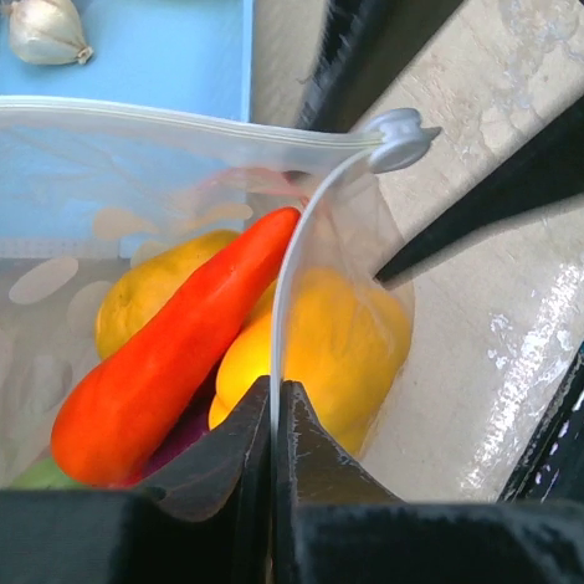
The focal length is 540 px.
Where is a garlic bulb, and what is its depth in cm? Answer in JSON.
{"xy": [47, 27], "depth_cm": 35.4}
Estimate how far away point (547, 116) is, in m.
0.377
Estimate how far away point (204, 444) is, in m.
0.095
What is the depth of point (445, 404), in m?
0.343
